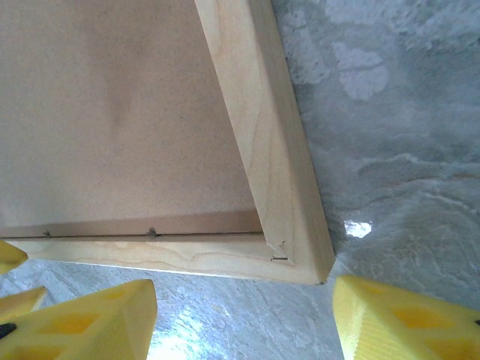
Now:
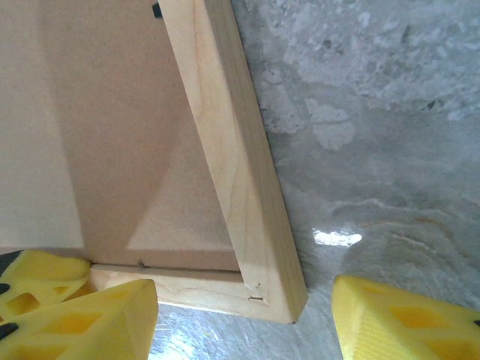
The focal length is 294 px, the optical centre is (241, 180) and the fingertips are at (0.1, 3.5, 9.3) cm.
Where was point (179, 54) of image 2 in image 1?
out of view
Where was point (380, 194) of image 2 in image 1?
[414, 148]
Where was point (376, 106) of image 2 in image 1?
[415, 45]
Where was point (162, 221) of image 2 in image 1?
[175, 182]
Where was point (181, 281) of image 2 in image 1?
[196, 246]
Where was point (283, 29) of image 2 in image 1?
out of view
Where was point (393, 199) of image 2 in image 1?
[428, 153]
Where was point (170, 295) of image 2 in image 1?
[184, 262]
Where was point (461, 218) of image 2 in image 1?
out of view
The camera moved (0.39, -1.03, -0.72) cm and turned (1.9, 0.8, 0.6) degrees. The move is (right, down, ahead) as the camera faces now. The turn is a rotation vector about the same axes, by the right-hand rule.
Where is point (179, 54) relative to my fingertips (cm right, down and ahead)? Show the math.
Same point in image 1: out of view, so can't triangulate
Depth by eye ≈ 8.6 cm
Right of the camera = (x - centre x) * depth / focal length = (179 - 241) * 8.6 / 294 = -1.8 cm
Down from the camera = (y - centre y) * depth / focal length = (54 - 180) * 8.6 / 294 = -3.7 cm
From the fingertips = (right, down, depth) - fingertips = (-1.8, -3.7, 8.6) - (0.1, 3.5, 9.3) = (-1.9, -7.2, -0.7) cm
Between the fingers? no
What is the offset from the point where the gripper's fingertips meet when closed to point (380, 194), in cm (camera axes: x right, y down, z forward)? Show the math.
Same point in image 1: (414, 148)
Lens distortion: small
Corrected for the turn = (414, 148) rotated by (-1.9, -0.8, -0.6) degrees = (408, 156)
Parallax in y = 156 - 194 = -38 px
Pixels from centre = 156 - 180 = -24 px
Depth = (focal length * move down - pixels from centre * move ahead) / parallax = (294 * (-1.03) - (-24) * (-0.72)) / (-38) = (-302.82 - 17.28) / (-38) = -320.1 / (-38) = 8.4 cm
Right of the camera = (x - centre x) * depth / focal length = (380 - 241) * 8.4 / 294 = 4.0 cm
Down from the camera = (y - centre y) * depth / focal length = (194 - 180) * 8.4 / 294 = 0.4 cm
From the fingertips = (right, down, depth) - fingertips = (4.0, 0.4, 8.4) - (0.1, 3.5, 9.3) = (3.9, -3.1, -0.9) cm
Between the fingers? no
